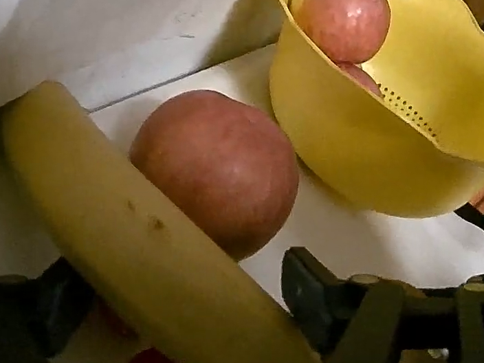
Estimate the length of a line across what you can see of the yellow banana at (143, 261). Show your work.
Actual span ~ 2.9 cm
Endpoints: (105, 300), (188, 218)
Span in pixels = sqrt((188 - 105)**2 + (300 - 218)**2) = 117 px
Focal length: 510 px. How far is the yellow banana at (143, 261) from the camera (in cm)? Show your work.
Distance = focal length * actual span / span in pixels = 510 * 2.9 / 117 = 12.6 cm
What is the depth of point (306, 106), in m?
0.28
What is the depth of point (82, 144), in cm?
13.7
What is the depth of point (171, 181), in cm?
17.4
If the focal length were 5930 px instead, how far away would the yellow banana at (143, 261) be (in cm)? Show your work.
Distance = focal length * actual span / span in pixels = 5930 * 2.9 / 117 = 147.0 cm
